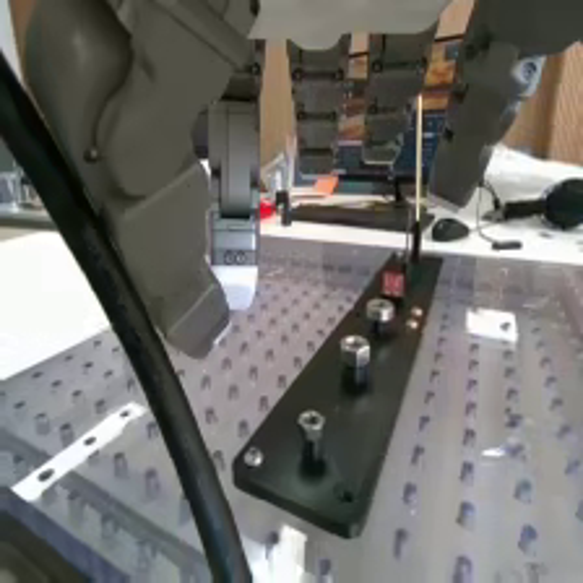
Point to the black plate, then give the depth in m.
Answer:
(331, 448), 0.189 m

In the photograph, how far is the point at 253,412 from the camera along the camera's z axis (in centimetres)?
22.8

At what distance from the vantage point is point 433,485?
0.176 metres

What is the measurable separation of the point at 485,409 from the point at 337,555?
0.425 ft

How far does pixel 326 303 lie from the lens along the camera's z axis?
0.375 metres

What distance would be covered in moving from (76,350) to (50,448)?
11.5 cm

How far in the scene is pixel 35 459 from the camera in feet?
0.655

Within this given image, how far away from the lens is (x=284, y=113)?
296.8 cm

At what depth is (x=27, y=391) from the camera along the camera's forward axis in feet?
0.840

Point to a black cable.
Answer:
(128,331)

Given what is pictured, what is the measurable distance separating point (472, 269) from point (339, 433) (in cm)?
33.4

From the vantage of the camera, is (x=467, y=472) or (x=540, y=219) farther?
(x=540, y=219)

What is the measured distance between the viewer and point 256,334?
320 mm

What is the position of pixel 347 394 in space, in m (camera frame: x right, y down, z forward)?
(0.033, 0.050, 0.229)

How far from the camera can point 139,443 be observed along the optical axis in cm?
20.8

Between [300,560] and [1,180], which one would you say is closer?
[300,560]

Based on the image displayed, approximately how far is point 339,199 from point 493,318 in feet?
3.850

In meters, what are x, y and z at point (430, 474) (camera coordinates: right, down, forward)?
(0.069, 0.071, 0.181)

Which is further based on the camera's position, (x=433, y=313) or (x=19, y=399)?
(x=433, y=313)
